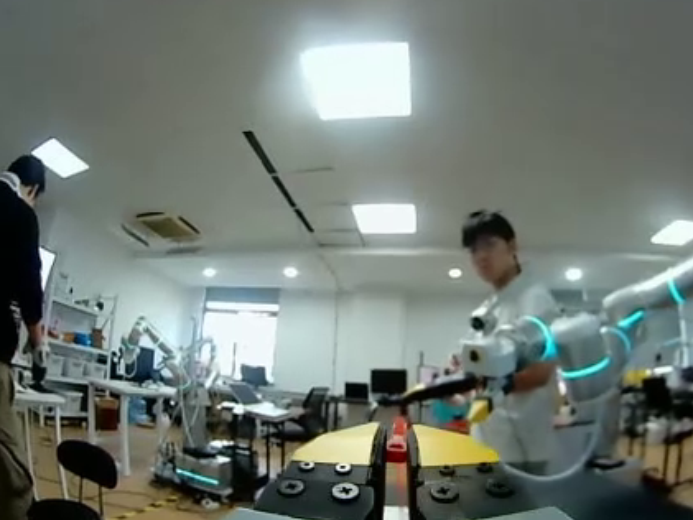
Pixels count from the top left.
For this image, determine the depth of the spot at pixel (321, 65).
1.69 meters, roughly.
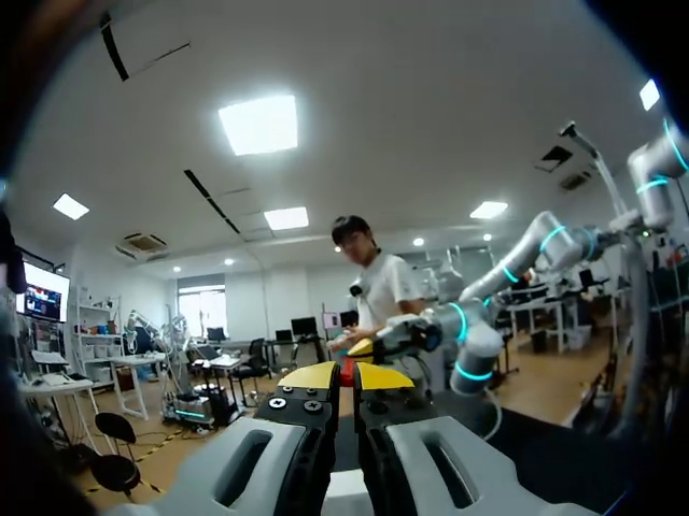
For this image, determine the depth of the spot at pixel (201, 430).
1.49 meters, roughly.
